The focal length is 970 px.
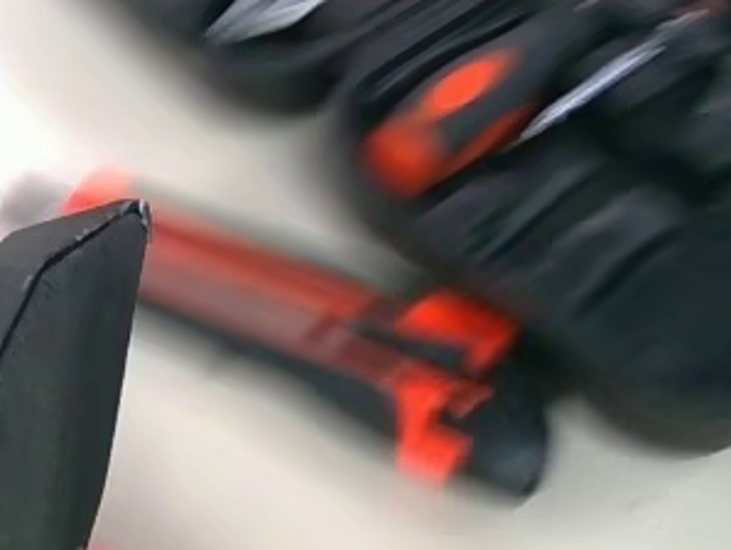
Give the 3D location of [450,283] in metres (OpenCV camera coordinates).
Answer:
(0.021, 0.002, 0.239)

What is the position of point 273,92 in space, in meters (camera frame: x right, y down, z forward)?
(-0.026, -0.052, 0.274)

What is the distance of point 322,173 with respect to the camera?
0.277m

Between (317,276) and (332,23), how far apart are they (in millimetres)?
82

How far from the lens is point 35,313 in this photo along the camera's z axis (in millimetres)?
74

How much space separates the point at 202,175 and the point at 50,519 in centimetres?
20.4

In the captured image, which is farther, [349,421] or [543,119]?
[543,119]

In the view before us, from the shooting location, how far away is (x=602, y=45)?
0.294m

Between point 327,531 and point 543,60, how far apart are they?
147 mm

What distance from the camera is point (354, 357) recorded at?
0.231 m

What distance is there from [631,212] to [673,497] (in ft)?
0.239

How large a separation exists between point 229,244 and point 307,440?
57 mm

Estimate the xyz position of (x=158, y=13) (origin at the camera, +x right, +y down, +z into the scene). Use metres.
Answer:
(-0.060, -0.075, 0.274)

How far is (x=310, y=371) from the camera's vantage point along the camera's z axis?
0.767 ft

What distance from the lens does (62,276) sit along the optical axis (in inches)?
3.16

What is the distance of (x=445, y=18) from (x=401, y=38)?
1.7 centimetres

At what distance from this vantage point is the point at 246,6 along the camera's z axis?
285mm

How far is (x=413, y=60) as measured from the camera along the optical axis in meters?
0.276

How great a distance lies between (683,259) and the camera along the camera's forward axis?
0.833ft
